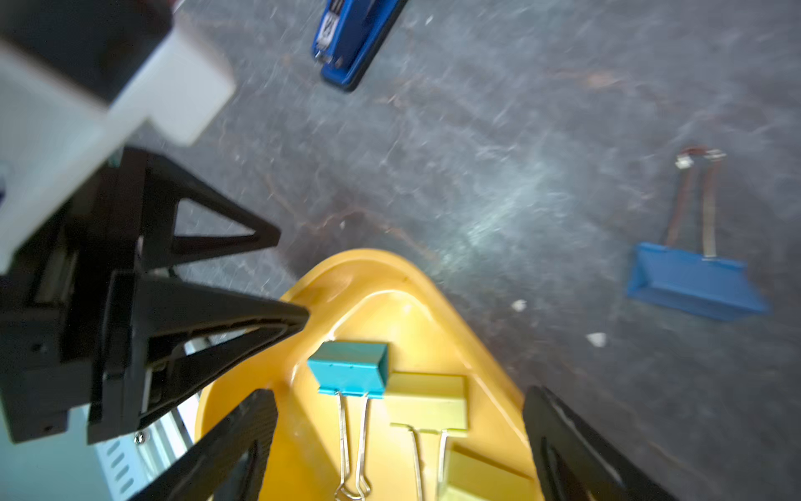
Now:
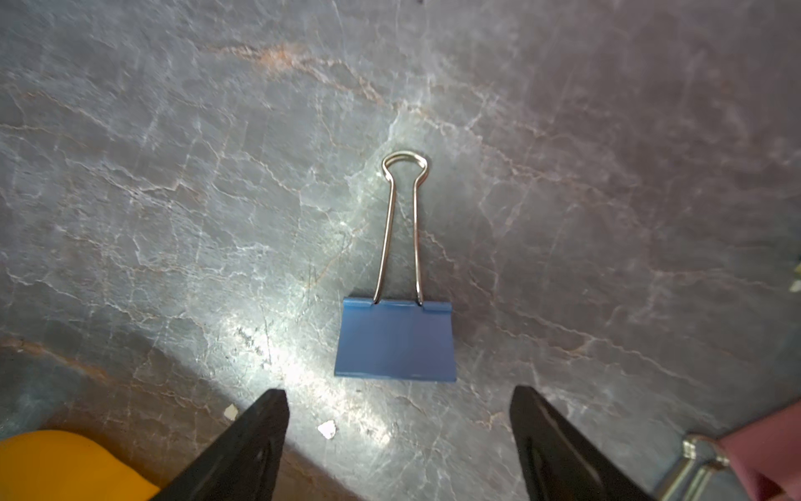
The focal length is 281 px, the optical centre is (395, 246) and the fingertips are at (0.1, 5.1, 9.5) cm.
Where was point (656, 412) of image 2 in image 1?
out of view
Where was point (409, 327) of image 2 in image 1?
[703, 266]
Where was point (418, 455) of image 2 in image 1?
[681, 386]
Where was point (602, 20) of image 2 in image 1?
out of view
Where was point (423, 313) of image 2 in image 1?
[713, 265]
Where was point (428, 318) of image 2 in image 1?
[719, 269]
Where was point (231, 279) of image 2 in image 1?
[537, 212]
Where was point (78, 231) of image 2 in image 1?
[441, 167]
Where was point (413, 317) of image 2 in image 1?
[704, 266]
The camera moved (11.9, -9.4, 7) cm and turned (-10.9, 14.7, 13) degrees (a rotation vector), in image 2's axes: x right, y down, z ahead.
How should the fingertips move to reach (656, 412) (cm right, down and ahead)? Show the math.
In image 1: out of view, so can't triangulate
Depth by eye: about 14.1 cm
Right of the camera: about 13.1 cm
Down from the camera: about 7.8 cm
Offset = (right, down, depth) - fingertips = (13.1, 7.8, 14.1) - (0.1, 5.1, 9.5) = (13.0, 2.7, 4.6) cm
Between the fingers? no
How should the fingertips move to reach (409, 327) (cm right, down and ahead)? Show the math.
In image 1: (703, 266)
Lens distortion: small
Corrected for the turn = (703, 266) rotated by (10.9, -14.7, -13) degrees = (574, 163)
Shift in x = 574 - 409 = 165 px
Pixels from centre = 574 - 395 = 179 px
Depth = (focal length * move right - pixels from centre * move ahead) / shift = (281 * 11.9 - 179 * 7) / 165 = (3343.9 - 1253) / 165 = 2090.9 / 165 = 12.7 cm
Right of the camera: about 0.6 cm
Down from the camera: about 3.4 cm
Offset = (right, down, depth) - fingertips = (0.6, 3.4, 12.7) - (0.1, 5.1, 9.5) = (0.5, -1.7, 3.2) cm
Between the fingers? no
